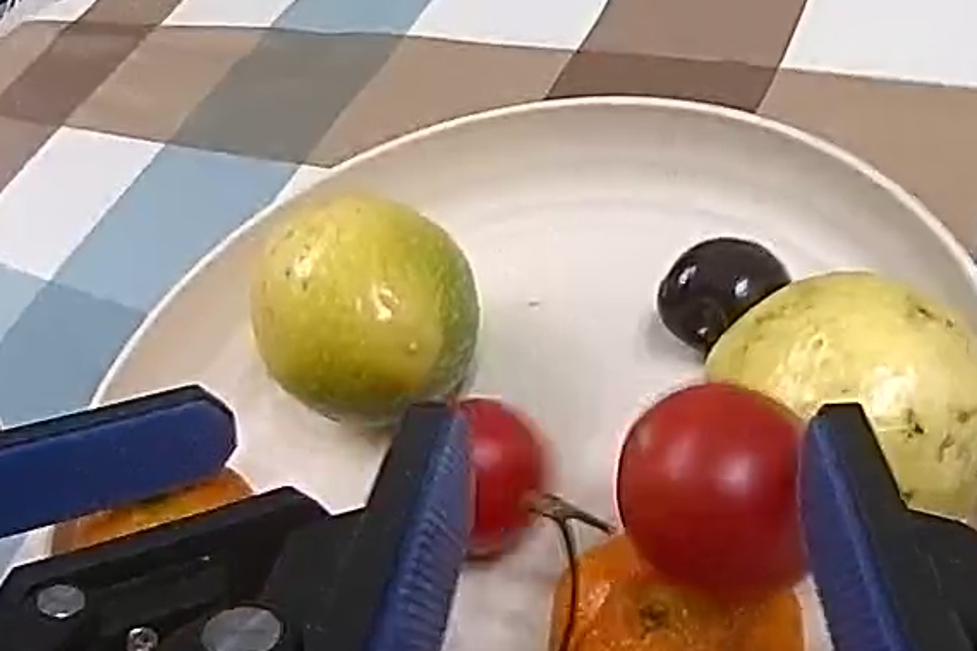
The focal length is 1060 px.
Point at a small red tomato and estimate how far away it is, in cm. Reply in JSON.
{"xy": [502, 442], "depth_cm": 18.9}
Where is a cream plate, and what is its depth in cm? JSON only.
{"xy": [569, 201], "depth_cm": 25.7}
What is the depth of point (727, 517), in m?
0.132
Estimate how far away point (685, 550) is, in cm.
13.4
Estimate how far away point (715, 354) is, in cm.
17.6
